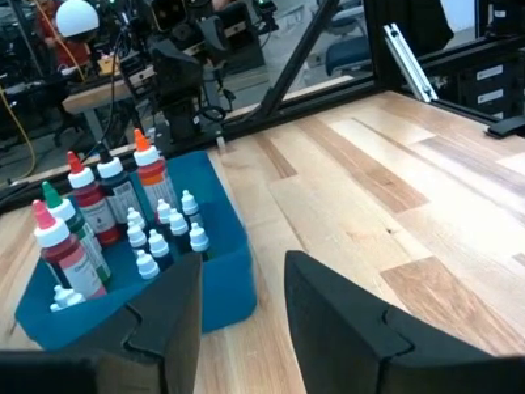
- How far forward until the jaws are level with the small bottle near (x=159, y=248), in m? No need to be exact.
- 0.27 metres
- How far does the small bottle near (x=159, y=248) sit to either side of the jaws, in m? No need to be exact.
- left: 0.06 metres
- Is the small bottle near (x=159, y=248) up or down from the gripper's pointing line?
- down
